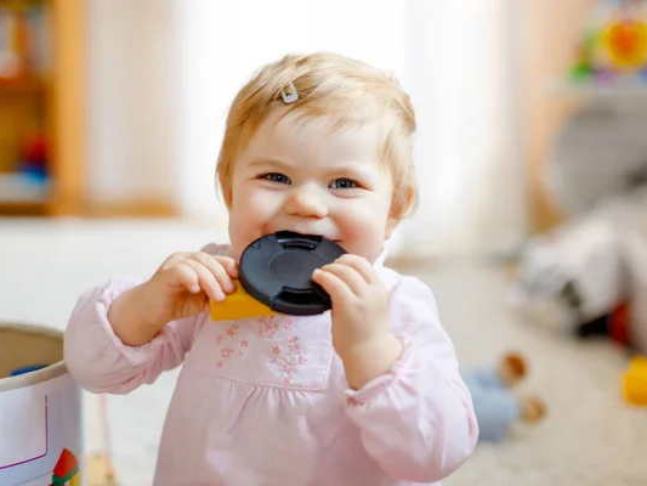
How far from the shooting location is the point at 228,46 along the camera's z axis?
288 cm

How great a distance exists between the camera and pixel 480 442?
1.25 m

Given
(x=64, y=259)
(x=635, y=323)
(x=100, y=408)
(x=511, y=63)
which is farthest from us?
(x=511, y=63)

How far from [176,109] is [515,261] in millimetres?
1427

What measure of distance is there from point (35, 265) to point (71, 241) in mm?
334

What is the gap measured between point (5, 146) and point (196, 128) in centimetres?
83

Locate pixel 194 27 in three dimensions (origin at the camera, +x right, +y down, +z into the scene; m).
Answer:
(-0.44, -0.74, 2.96)

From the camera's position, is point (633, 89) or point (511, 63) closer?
point (633, 89)

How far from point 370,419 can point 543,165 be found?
223 centimetres

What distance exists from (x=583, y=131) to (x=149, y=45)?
182 centimetres

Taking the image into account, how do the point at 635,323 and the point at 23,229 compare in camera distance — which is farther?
the point at 23,229

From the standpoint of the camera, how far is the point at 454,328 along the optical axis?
1.77 metres

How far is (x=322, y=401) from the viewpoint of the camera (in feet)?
2.41

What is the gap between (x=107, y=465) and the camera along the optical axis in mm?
1040

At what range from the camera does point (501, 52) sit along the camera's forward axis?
2599 millimetres

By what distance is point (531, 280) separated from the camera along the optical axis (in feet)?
6.24

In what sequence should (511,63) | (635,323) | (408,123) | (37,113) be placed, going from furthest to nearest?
(37,113), (511,63), (635,323), (408,123)

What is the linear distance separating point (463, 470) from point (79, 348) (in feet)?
1.84

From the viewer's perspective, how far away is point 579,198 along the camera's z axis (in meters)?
2.18

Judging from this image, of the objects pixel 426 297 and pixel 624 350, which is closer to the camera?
pixel 426 297

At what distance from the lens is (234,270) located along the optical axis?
721 millimetres

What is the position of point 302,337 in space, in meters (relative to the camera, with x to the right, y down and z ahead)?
(-0.02, 0.08, 0.76)

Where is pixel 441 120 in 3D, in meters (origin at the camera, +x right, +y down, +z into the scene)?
(0.35, -0.37, 2.59)
